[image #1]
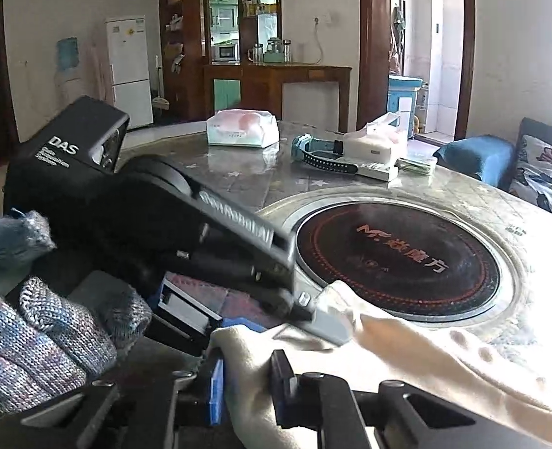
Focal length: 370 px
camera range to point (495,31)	1.621 m
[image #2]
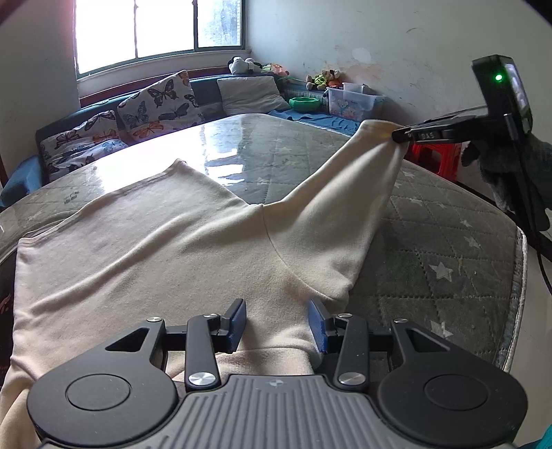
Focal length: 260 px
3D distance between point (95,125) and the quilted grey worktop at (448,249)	1.957 m
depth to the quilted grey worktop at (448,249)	0.224 m
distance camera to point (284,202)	0.246 m
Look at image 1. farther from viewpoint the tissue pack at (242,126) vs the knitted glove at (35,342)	The tissue pack
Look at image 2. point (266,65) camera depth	2.243 m
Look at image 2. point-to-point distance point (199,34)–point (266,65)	0.939 m
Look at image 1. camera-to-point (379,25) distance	2.277 m
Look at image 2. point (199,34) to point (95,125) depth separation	0.825 m
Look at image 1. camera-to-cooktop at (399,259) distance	0.352 m
